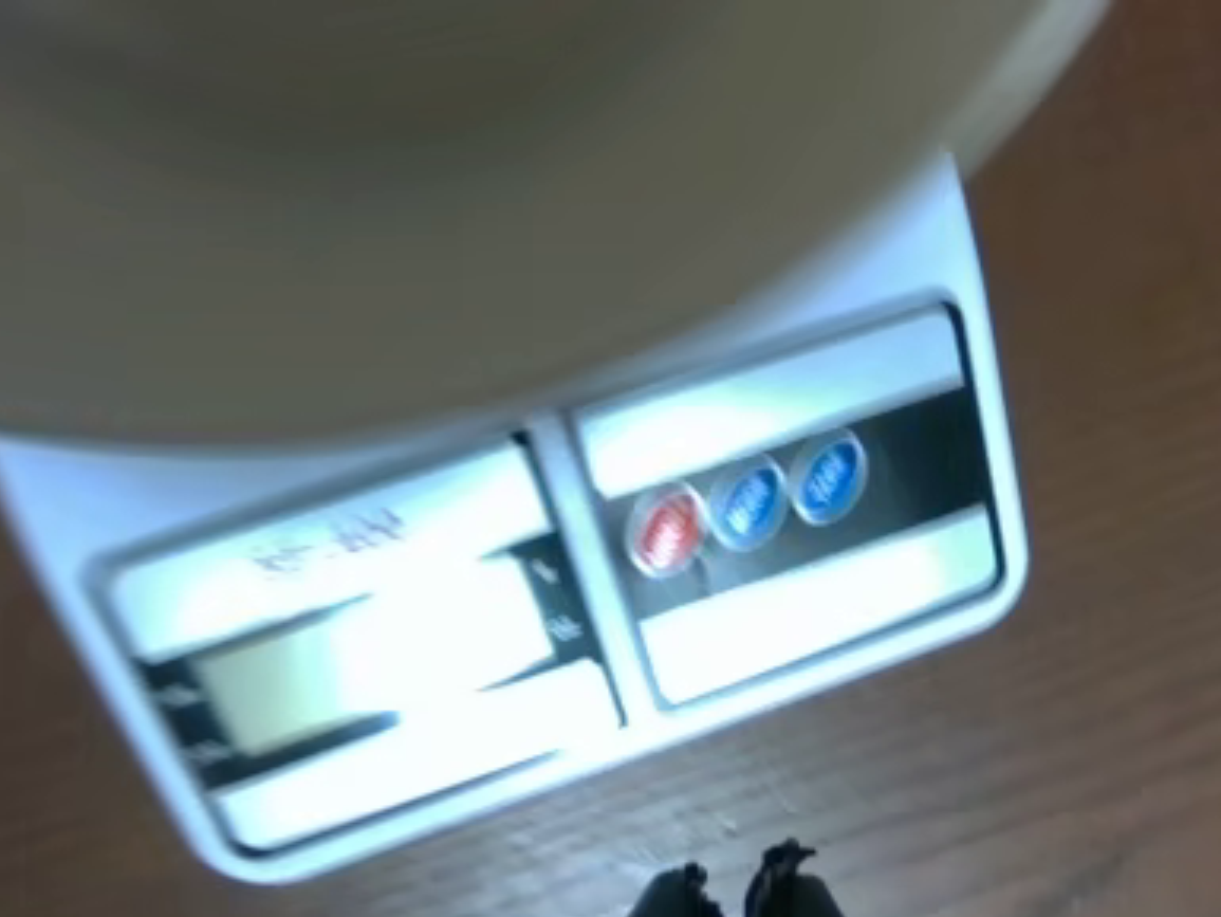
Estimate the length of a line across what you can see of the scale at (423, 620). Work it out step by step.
True size ≈ 15.0 cm
Edges: (89, 669), (1005, 411)
Size in pixels = sqrt((1005 - 89)^2 + (669 - 411)^2) = 952 px
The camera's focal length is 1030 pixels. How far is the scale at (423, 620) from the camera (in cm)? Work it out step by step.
Distance from the camera = focal length * true size / size in pixels = 1030 * 15.0 / 952 = 16.2 cm
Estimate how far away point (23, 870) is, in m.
0.173
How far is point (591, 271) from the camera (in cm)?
8.6
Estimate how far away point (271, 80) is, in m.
0.129
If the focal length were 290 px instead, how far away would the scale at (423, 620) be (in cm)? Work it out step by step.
Distance from the camera = focal length * true size / size in pixels = 290 * 15.0 / 952 = 4.6 cm
